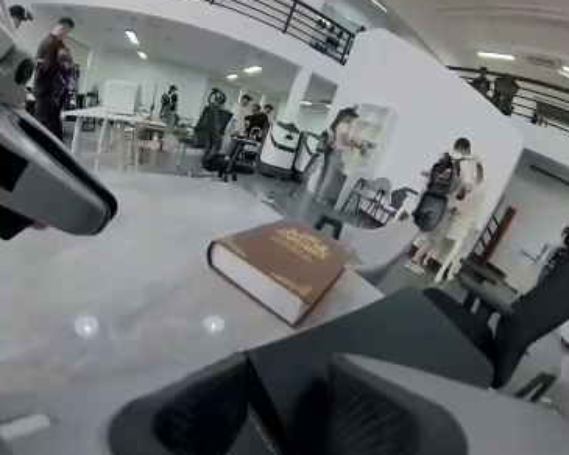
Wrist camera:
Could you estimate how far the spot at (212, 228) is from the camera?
Looks like 44.8 cm.

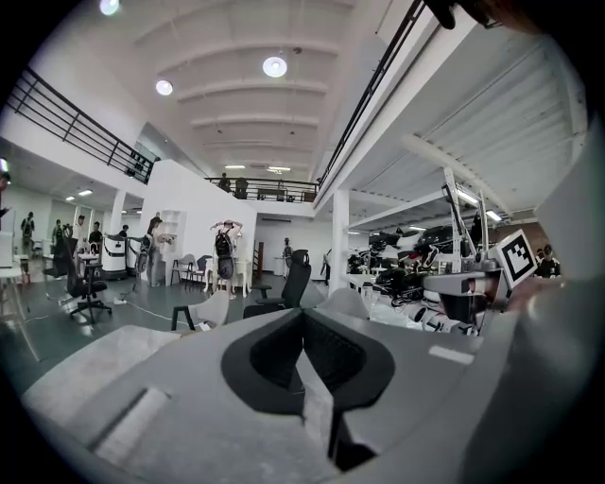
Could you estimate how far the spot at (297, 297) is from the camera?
Looks like 131.5 cm.

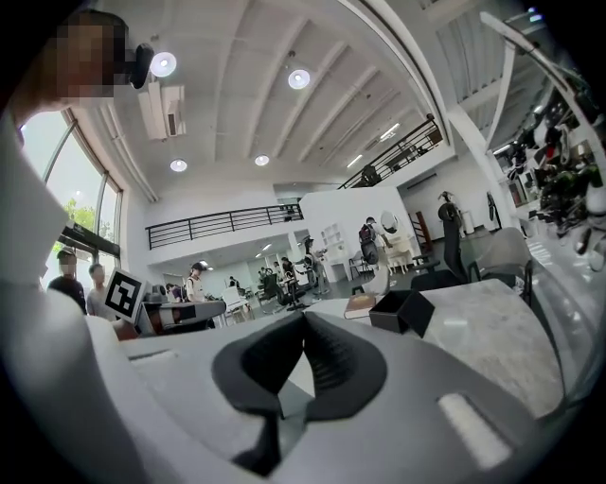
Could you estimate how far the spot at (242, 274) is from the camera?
Looks like 671.8 cm.

